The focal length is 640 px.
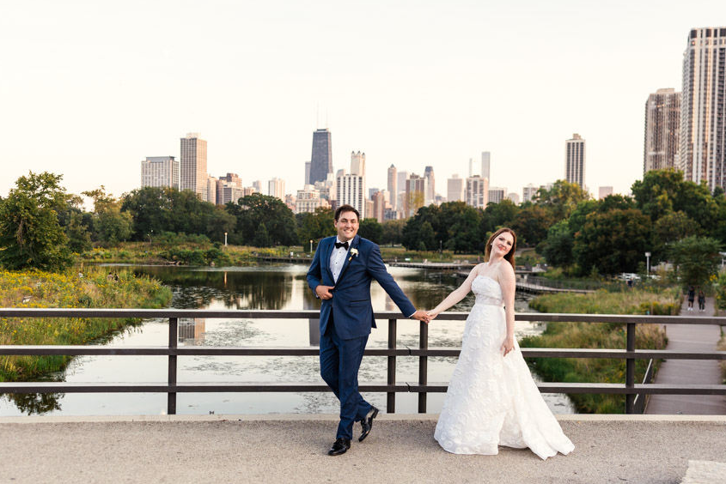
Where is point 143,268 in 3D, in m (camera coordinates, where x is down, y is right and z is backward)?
(2.70, -22.52, -64.94)

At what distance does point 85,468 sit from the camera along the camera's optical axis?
423 cm

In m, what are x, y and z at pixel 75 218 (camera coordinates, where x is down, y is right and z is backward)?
(-2.42, -29.58, -65.05)

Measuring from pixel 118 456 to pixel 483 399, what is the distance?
2698 mm

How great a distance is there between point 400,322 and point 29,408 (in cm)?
1655

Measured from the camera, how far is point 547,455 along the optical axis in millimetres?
4744

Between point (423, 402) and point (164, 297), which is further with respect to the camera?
point (164, 297)

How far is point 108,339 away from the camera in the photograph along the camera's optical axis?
2059cm

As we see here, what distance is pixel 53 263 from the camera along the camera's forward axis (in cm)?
3071

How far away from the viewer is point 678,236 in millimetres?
56002

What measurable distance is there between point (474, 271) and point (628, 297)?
1277 inches

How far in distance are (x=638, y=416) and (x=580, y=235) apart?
5989 cm

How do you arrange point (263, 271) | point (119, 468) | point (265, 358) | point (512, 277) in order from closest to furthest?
point (119, 468) < point (512, 277) < point (265, 358) < point (263, 271)

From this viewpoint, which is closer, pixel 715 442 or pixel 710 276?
pixel 715 442

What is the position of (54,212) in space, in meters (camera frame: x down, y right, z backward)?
(-1.45, -15.20, -31.16)

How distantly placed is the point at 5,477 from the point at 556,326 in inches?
960

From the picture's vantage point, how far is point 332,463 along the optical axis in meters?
4.47

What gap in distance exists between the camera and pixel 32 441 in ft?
15.6

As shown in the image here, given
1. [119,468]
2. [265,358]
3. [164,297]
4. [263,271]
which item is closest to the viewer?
[119,468]

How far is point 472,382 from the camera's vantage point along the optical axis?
4962 mm

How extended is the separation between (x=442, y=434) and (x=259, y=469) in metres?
1.46

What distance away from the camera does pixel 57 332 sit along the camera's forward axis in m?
17.6
